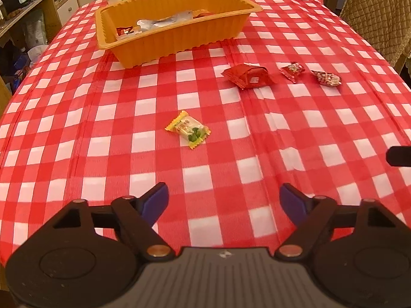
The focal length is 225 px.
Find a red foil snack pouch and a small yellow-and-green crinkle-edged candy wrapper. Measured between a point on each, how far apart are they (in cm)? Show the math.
Red foil snack pouch: at (250, 76), depth: about 28.9 cm
Small yellow-and-green crinkle-edged candy wrapper: at (189, 129), depth: about 24.5 cm
Difference across the image: about 10.0 cm
Depth difference = 28.9 - 24.5 = 4.4 cm
Total distance = sqrt(difference across the image^2 + depth difference^2) = sqrt(10.0^2 + 4.4^2) = 10.9 cm
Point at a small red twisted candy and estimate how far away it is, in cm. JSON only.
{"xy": [292, 71], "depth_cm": 31.8}
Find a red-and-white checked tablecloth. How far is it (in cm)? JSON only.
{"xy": [200, 178], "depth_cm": 22.1}
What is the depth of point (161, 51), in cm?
33.6
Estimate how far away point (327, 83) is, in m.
0.313
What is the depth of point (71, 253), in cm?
4.9
